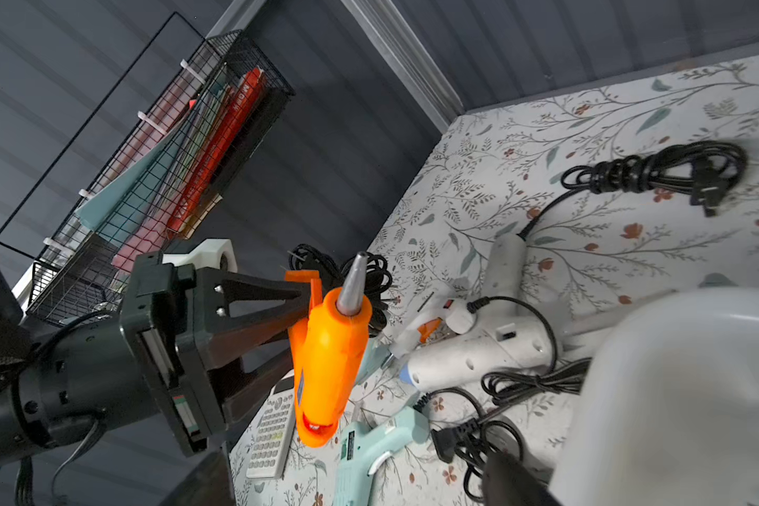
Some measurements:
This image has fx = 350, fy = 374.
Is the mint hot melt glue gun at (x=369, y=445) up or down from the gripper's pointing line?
down
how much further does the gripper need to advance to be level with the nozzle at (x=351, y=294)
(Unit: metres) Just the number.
0.069
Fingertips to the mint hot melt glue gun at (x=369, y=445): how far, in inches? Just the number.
11.9
